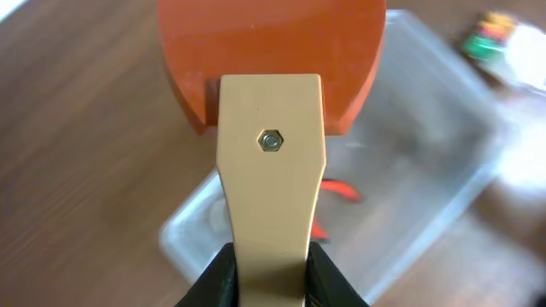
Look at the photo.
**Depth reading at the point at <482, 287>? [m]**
0.376 metres

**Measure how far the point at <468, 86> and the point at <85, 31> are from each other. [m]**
0.501 metres

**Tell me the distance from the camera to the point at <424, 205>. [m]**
0.376 metres

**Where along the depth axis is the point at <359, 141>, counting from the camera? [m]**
0.375 metres

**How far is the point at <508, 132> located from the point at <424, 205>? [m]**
0.152 metres

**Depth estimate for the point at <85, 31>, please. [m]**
0.367 metres

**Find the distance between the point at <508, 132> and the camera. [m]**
0.383 metres

